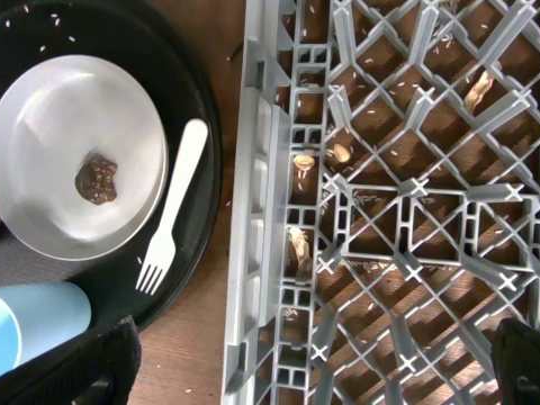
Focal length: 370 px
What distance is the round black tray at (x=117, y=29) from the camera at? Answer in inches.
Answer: 13.6
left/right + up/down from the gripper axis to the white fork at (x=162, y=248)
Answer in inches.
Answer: left by 5.3; down by 4.0
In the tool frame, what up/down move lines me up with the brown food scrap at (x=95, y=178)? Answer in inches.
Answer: down by 1.9
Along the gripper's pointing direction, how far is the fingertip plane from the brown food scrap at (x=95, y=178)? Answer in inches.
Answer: 9.5
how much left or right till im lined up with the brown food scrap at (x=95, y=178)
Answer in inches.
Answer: left by 8.0
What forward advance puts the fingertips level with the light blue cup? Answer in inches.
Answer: 5.2
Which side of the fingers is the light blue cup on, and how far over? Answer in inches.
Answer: left by 8.5
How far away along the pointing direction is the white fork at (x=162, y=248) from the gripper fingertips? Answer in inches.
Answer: 8.2
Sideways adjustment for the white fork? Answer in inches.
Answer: left by 5.3
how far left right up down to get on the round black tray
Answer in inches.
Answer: left by 7.4; up by 3.1
